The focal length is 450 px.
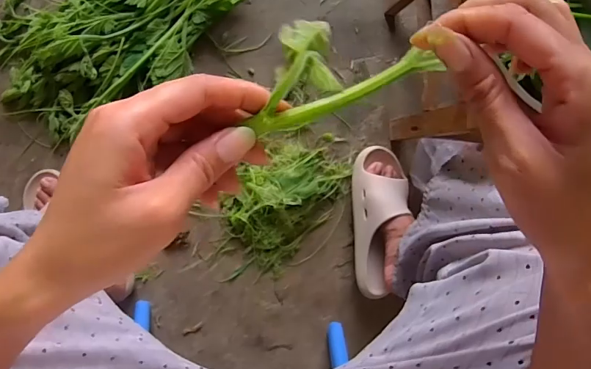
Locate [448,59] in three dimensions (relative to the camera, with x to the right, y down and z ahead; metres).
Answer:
(0.062, -0.051, 0.169)

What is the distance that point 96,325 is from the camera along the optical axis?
1.275 feet

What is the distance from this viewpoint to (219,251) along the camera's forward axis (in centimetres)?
75.1

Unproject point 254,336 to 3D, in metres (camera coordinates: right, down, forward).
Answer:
(-0.070, 0.266, 0.759)

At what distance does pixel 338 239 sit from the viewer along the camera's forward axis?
79.1cm

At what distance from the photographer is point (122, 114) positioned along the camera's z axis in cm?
17.5

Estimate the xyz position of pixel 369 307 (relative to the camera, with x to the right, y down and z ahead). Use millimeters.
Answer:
(144, 229, 826)

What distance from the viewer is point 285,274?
774mm

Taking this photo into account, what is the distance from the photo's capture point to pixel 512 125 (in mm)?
162

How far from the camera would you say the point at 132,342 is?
1.332ft

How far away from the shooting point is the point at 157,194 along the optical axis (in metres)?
0.18

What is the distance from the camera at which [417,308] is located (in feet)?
1.45
